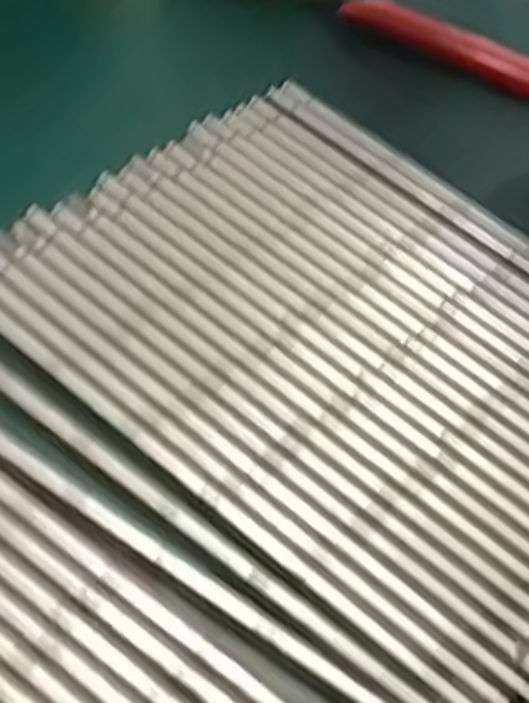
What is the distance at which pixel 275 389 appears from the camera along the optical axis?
1.225 ft

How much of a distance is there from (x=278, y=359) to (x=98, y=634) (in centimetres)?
11.1

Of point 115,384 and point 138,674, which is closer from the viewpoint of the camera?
point 138,674

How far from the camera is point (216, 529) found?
34.5 centimetres

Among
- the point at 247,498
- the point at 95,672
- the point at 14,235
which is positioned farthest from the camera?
the point at 14,235

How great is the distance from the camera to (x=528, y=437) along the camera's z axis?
0.377 metres

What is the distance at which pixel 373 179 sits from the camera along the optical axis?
17.03 inches

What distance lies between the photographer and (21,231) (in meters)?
0.396

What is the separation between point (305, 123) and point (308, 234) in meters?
0.060

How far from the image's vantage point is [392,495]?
1.176ft

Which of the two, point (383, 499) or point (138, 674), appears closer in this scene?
point (138, 674)

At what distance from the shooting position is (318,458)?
14.27 inches

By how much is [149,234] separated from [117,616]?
0.145 meters

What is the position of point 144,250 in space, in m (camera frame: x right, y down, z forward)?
(-0.046, -0.040, 0.398)

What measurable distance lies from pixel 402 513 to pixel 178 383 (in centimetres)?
9.0

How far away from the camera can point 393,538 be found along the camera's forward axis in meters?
0.351

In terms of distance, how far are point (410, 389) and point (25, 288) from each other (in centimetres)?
14.6

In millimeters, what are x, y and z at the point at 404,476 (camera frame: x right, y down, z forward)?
(49, 43, 363)

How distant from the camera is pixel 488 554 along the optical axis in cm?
35.2

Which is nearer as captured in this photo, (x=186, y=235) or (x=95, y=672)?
(x=95, y=672)

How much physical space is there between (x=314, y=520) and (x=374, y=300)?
94mm

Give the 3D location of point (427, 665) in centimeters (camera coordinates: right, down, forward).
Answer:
(5.1, 9.6, 33.1)

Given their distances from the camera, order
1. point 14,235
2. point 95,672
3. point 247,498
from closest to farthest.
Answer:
1. point 95,672
2. point 247,498
3. point 14,235
